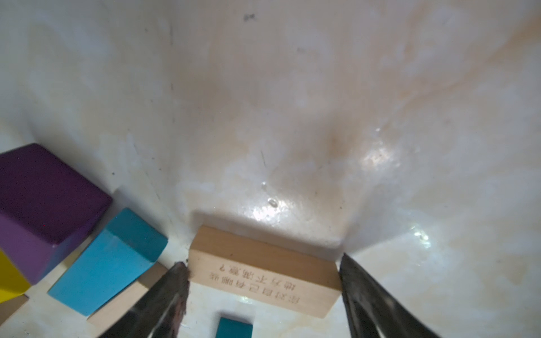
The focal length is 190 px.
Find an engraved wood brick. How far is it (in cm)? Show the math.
Pixel: (263, 278)
Edge pixels: (189, 251), (340, 293)
Apparent size = sqrt((340 - 189)^2 + (293 - 251)^2) = 157 px
Actual size: about 7.4 cm
Distance = focal length * actual size / apparent size = 190 * 7.4 / 157 = 9.0 cm
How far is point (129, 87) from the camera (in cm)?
7.6
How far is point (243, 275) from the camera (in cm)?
9.1
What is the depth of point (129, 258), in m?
0.097
